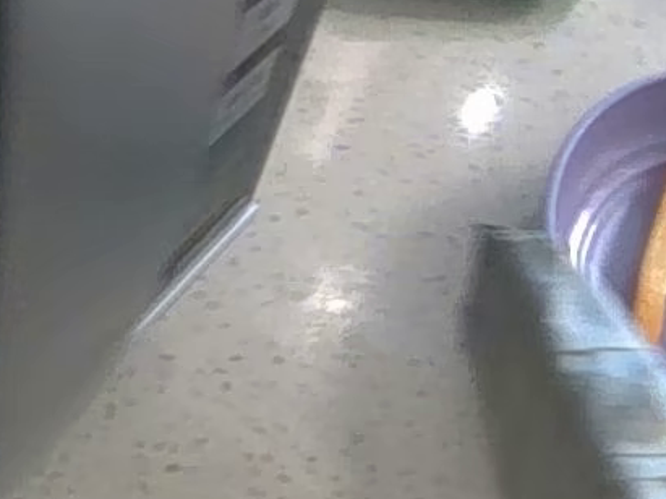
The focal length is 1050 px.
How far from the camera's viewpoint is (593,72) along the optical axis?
1.243ft

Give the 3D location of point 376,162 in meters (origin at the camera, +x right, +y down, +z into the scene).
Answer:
(0.011, -0.025, 0.317)

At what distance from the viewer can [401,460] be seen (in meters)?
0.26

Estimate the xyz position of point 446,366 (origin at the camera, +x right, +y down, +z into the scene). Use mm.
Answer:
(28, 31, 279)

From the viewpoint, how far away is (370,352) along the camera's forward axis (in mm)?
275

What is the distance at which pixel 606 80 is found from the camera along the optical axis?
0.38 meters

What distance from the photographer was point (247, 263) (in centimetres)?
28.0

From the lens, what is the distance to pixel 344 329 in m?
0.28

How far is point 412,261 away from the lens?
29.8cm

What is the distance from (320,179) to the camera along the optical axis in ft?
1.00

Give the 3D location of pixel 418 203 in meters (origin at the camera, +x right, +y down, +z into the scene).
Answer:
(0.023, -0.013, 0.312)

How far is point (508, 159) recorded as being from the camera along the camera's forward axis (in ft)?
1.11
